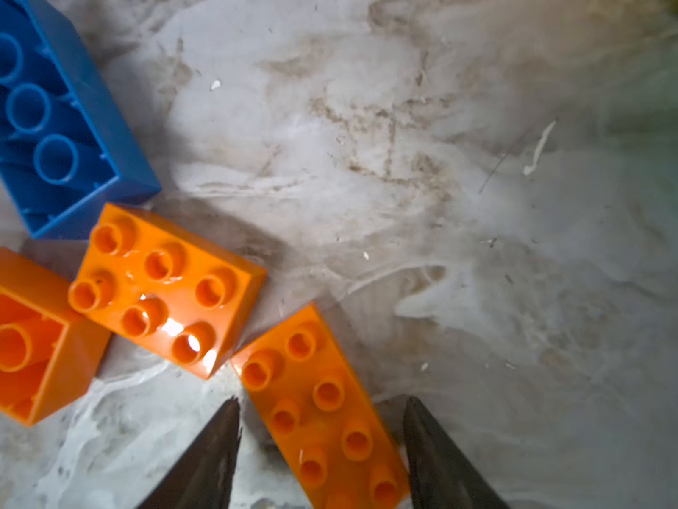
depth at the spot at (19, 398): 3 inches
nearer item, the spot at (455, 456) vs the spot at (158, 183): the spot at (455, 456)
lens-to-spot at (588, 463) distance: 4 inches
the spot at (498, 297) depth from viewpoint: 4 inches
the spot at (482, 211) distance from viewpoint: 4 inches
